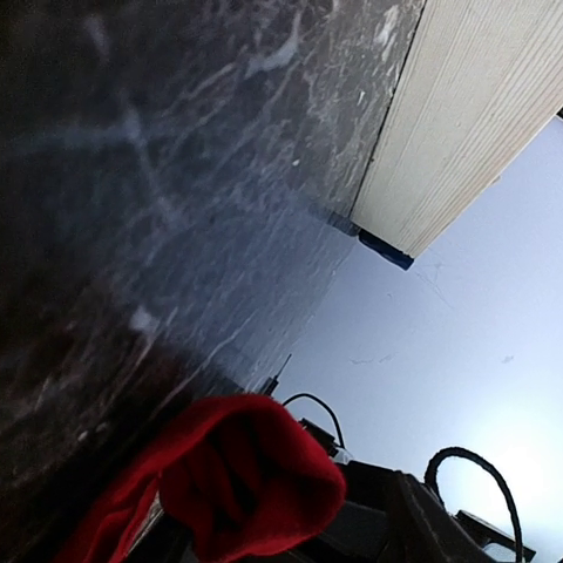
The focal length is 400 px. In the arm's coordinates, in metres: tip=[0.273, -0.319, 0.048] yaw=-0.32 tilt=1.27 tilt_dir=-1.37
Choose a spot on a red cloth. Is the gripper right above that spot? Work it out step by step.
Red cloth: pixel (233, 468)
Where the gripper would land: (292, 486)
Offset right in the image ≈ -0.006 m
Offset up in the image ≈ -0.004 m
Image right, in the arm's axes = (cos(yaw), sin(yaw)) = (cos(-0.32), sin(-0.32)) = (0.949, -0.315)
Image up, in the arm's axes = (-sin(yaw), cos(yaw)) = (0.315, 0.949)
Move = offset right × image right + offset up × image up = -0.006 × (0.949, -0.315) + (-0.004) × (0.315, 0.949) = (-0.007, -0.002) m
Target = tip + move = (0.273, -0.319) + (-0.007, -0.002) = (0.266, -0.321) m
Distance to move = √((-0.007)² + (-0.002)²) = 0.007 m
Lined up (within 0.02 m)? 0.007 < 0.02, so yes
